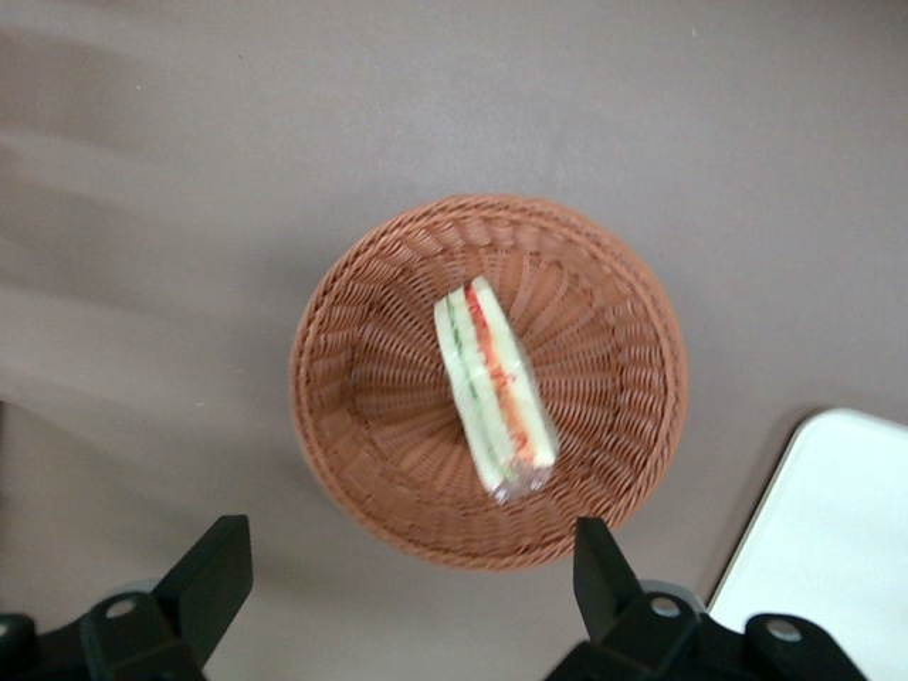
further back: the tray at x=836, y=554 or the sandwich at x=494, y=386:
The tray
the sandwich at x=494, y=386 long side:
15.3 cm
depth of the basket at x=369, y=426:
46.0 cm
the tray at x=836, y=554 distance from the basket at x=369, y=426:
42.8 cm
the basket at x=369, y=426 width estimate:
28.8 cm
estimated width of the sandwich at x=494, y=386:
5.4 cm
